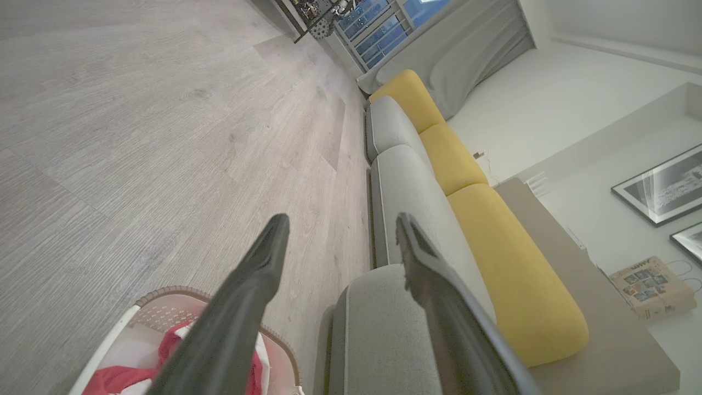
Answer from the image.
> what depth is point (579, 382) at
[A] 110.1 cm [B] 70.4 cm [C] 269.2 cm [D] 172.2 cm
A
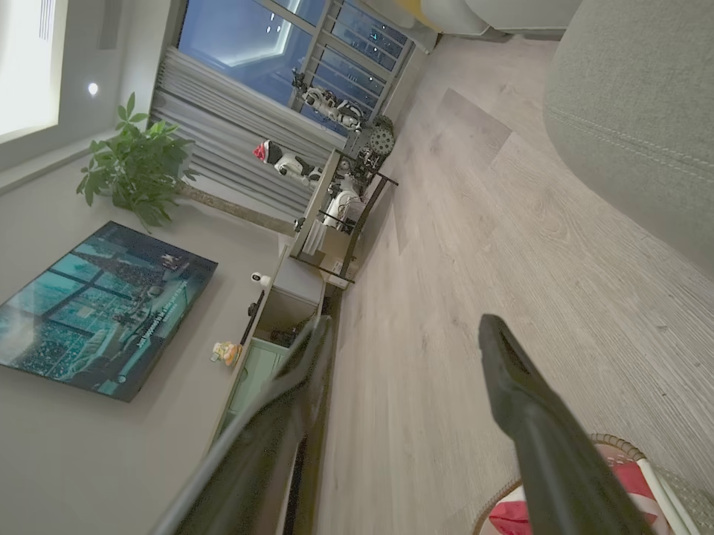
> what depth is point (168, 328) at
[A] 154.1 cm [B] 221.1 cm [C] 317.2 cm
B
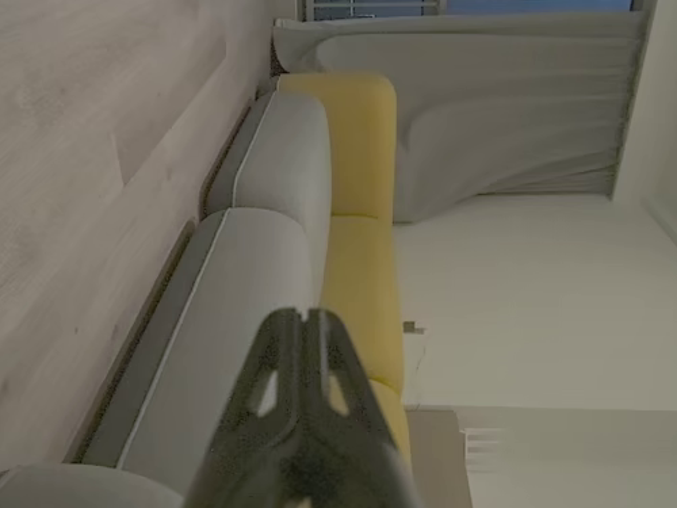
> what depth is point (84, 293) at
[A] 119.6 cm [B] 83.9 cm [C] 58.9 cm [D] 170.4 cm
A
